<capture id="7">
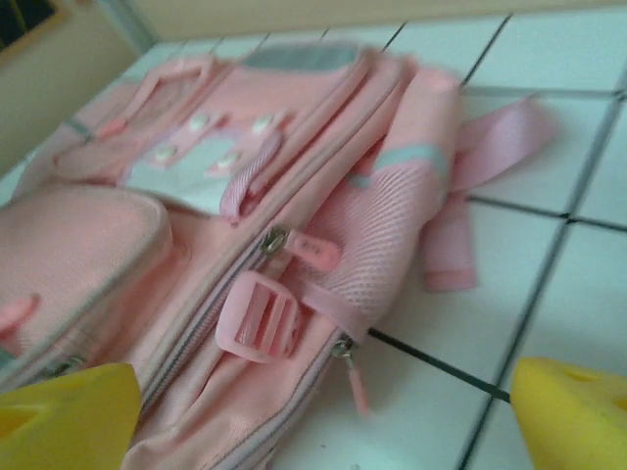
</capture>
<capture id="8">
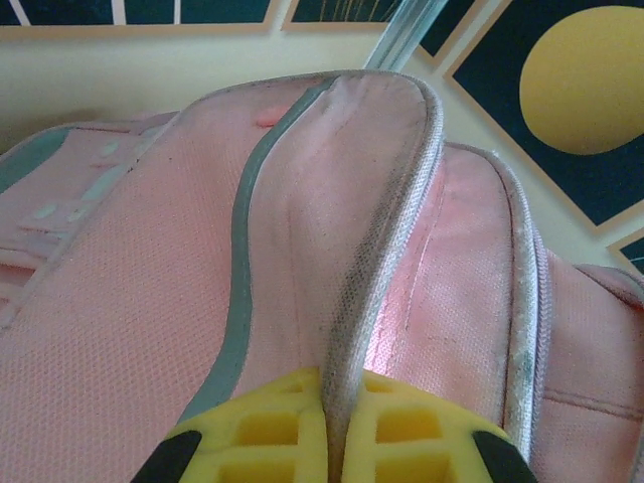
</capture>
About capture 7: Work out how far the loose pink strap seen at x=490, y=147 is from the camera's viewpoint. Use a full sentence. The camera depth at the loose pink strap seen at x=490, y=147 is 221 millimeters.
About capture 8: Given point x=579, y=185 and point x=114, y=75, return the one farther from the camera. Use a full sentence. Between point x=579, y=185 and point x=114, y=75, the one lying at greater depth is point x=579, y=185.
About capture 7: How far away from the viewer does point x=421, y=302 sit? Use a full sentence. The distance from the camera to point x=421, y=302 is 202 millimeters.
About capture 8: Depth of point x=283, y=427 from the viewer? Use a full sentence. The estimated depth of point x=283, y=427 from the camera is 72 millimeters.
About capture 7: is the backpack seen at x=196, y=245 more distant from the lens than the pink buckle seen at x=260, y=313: yes
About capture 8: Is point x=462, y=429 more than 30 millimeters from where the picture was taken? yes
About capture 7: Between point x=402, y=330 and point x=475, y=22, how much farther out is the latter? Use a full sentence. Compared with point x=402, y=330, point x=475, y=22 is farther from the lens by 140 millimeters.
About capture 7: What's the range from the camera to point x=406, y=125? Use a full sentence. In camera coordinates, point x=406, y=125 has a depth of 198 millimeters.
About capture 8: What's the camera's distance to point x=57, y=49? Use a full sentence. From where the picture was taken, point x=57, y=49 is about 329 millimeters away.
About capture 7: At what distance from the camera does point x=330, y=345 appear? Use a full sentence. The camera depth at point x=330, y=345 is 158 millimeters.
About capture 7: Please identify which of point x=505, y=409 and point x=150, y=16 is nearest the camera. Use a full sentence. Of point x=505, y=409 and point x=150, y=16, the shallower in depth is point x=505, y=409.
